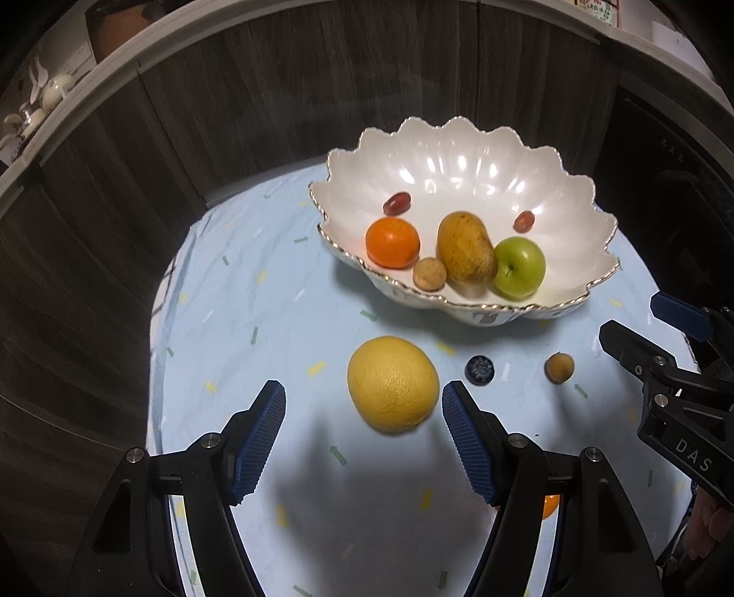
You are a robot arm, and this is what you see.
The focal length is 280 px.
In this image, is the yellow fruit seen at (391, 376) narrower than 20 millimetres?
no
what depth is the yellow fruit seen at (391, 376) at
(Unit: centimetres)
It's about 15.2 centimetres away.
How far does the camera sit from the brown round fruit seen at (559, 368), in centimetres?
Estimated at 16.9 centimetres.
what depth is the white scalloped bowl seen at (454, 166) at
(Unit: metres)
Its depth is about 0.297 metres.
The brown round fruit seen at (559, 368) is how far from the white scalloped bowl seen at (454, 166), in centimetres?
The distance is about 25.4 centimetres.
